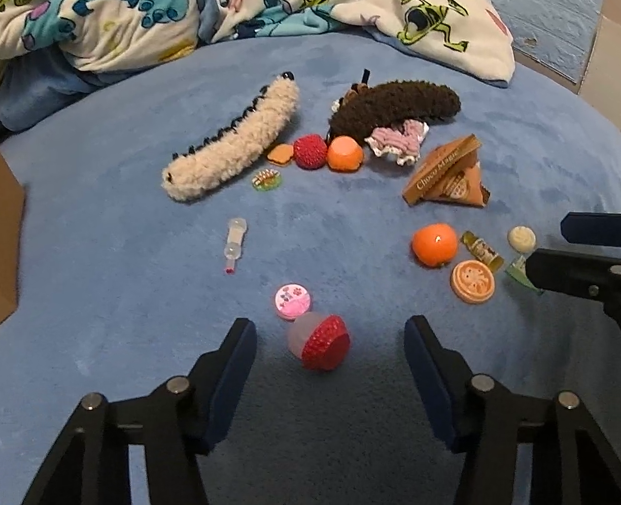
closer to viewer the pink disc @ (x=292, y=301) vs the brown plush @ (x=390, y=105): The pink disc
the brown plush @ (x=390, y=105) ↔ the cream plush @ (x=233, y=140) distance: 0.12 meters
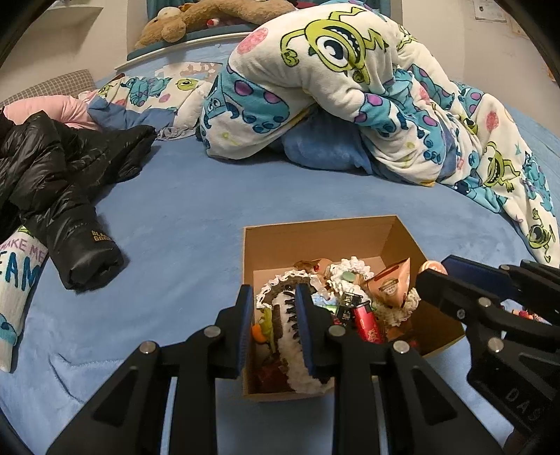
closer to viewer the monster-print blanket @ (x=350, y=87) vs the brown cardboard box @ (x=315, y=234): The brown cardboard box
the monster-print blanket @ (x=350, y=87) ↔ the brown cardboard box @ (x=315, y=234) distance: 0.31 meters
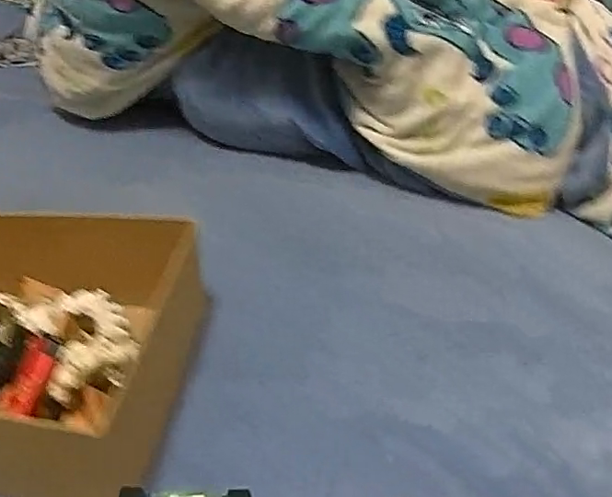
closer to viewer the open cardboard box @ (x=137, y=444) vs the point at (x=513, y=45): The open cardboard box @ (x=137, y=444)
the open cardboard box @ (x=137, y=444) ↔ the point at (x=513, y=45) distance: 0.50 meters
